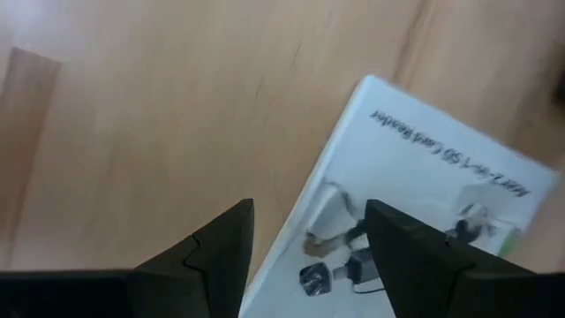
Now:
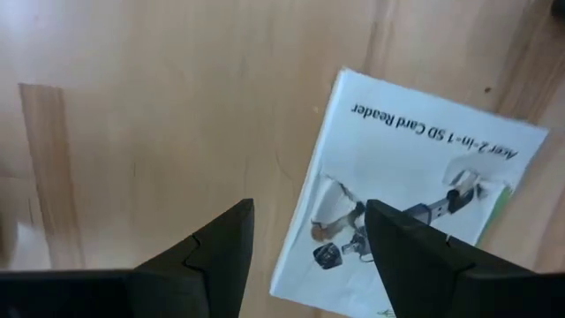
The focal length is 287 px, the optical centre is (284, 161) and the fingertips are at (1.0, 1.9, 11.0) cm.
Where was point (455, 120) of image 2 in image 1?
[470, 149]
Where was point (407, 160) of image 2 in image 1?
[419, 179]
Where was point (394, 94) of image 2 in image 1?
[415, 109]
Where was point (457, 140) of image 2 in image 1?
[473, 166]
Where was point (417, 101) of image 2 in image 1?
[436, 120]
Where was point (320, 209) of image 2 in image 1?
[318, 220]
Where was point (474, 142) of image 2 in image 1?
[489, 172]
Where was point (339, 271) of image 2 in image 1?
[326, 299]
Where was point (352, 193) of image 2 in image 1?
[355, 207]
